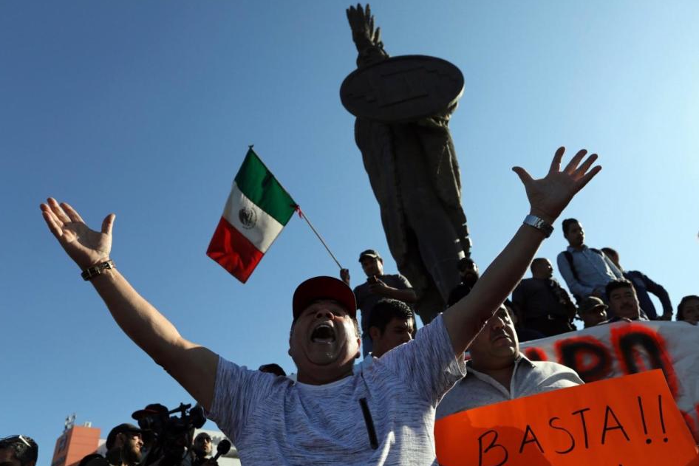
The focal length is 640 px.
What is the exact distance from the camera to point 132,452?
3.74 metres

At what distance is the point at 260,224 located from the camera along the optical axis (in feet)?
22.3

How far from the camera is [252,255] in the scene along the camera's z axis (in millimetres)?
6639

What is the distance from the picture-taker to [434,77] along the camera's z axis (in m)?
8.64

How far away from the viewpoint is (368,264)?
18.1 feet

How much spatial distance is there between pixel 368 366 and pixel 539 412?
733mm

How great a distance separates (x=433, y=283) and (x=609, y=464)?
601 centimetres

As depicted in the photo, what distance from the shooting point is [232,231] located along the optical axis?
263 inches

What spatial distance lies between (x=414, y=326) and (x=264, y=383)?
217 centimetres

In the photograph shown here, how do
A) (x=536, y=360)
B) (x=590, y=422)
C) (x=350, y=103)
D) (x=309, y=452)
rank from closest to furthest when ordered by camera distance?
(x=309, y=452) → (x=590, y=422) → (x=536, y=360) → (x=350, y=103)

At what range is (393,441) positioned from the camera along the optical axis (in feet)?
5.51

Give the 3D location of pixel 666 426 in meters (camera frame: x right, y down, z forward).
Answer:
(1.08, 0.66, 2.18)

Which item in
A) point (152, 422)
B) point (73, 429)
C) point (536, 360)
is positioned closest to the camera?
point (152, 422)

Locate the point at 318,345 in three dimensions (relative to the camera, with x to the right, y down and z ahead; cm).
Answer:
(-9, 34, 193)

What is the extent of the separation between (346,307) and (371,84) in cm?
693

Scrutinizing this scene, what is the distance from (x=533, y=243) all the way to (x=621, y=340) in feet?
7.83

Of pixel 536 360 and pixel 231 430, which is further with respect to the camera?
pixel 536 360

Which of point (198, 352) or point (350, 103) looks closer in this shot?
point (198, 352)

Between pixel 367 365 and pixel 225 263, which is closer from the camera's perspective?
pixel 367 365

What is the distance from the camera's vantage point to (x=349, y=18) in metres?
9.60

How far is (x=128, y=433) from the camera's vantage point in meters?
3.87

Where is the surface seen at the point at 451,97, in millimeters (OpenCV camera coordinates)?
(1324, -1763, 8354)

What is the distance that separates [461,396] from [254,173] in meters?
4.82
